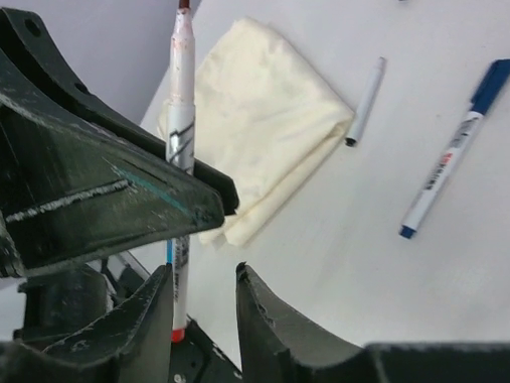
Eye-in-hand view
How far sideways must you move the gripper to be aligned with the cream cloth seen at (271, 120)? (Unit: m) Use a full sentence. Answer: The left/right gap between the gripper fingers and the cream cloth seen at (271, 120) measures 0.067 metres right.
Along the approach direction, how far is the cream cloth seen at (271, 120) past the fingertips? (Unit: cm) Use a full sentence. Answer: Measured along the approach axis, the fingertips are short of the cream cloth seen at (271, 120) by 25.9 centimetres.
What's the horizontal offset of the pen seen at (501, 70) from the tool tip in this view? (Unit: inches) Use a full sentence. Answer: Centering the tool tip on the pen seen at (501, 70) calls for a sideways translation of 8.0 inches right.
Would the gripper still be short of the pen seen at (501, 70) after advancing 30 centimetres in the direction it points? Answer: Nope.
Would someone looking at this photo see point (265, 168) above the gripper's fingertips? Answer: Yep.
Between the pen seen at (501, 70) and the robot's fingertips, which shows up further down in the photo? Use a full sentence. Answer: The robot's fingertips are further down in the photo.
